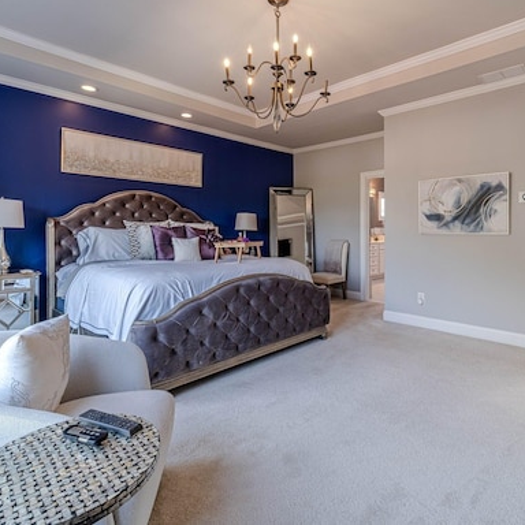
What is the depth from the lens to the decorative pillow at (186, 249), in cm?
398.6
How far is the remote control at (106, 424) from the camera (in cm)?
106.5
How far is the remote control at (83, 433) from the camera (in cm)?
99.5
